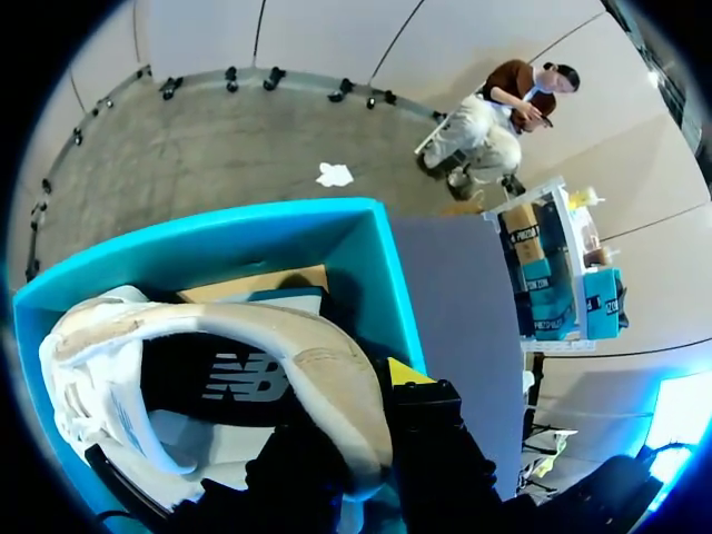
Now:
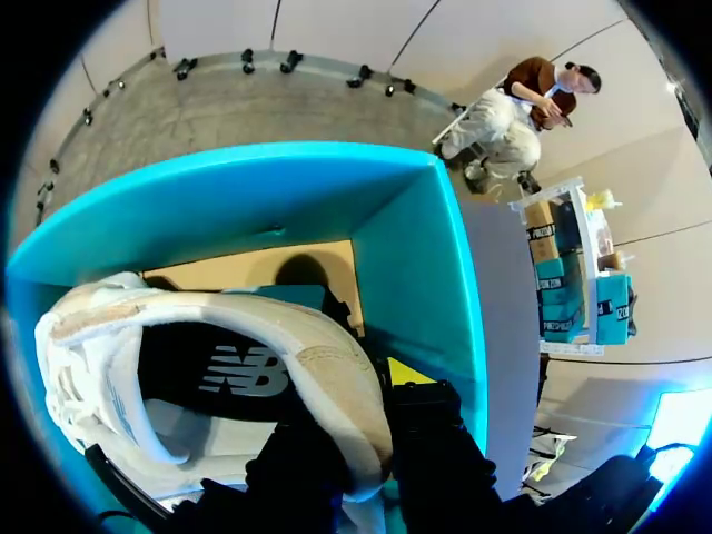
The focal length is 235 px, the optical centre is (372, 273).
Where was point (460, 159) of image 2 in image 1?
[442, 168]
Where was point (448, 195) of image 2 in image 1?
[384, 233]
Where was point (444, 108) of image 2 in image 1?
[425, 117]
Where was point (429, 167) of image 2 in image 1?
[369, 211]
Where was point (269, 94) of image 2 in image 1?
[253, 112]
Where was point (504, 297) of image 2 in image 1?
[478, 305]
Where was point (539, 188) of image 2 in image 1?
[523, 190]
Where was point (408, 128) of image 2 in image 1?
[390, 139]
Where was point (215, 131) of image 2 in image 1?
[202, 152]
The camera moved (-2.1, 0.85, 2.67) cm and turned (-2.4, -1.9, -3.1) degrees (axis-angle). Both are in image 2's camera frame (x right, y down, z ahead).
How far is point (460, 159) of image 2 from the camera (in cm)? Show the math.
In image 1: (442, 168)
Lens distortion: too large to triangulate
Depth by eye ≈ 141.6 cm
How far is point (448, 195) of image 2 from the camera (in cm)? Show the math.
In image 1: (384, 233)
Lens distortion: too large to triangulate
Depth by eye ≈ 9.5 cm
